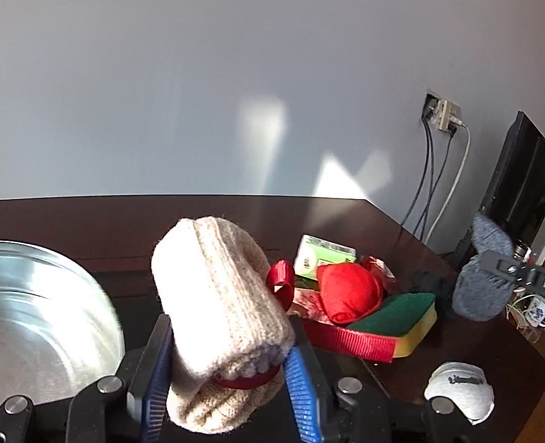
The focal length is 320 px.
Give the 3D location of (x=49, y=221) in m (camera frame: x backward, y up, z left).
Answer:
(-0.389, 0.005, 0.324)

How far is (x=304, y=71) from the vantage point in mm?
554

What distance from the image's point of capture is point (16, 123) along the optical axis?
14.30 inches

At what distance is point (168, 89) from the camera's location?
46.4 cm

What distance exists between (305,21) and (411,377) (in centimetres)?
57.4

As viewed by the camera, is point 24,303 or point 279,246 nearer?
point 24,303

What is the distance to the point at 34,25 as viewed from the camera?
1.012 feet

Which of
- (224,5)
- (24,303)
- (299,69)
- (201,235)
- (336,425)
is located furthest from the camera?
(299,69)

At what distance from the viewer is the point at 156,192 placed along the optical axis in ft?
1.767

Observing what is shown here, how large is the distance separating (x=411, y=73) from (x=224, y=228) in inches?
29.29

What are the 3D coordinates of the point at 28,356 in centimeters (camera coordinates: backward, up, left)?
(-19.3, -11.2, 20.1)

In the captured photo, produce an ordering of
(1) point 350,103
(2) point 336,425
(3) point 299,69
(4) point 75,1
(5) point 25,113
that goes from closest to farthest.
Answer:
(2) point 336,425, (4) point 75,1, (5) point 25,113, (3) point 299,69, (1) point 350,103

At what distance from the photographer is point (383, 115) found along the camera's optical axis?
0.688m

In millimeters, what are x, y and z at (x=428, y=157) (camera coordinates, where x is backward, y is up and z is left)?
(-827, 183, -448)

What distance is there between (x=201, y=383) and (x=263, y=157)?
537 millimetres

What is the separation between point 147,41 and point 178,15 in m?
0.062

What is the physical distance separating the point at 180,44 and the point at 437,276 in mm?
508

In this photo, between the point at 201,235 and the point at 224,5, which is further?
the point at 224,5

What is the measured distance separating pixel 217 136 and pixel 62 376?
0.448m

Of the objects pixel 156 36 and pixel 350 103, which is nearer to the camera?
pixel 156 36

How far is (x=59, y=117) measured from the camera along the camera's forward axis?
398 mm

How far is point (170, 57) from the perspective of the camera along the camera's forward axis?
1.442ft

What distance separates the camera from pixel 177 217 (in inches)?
19.18
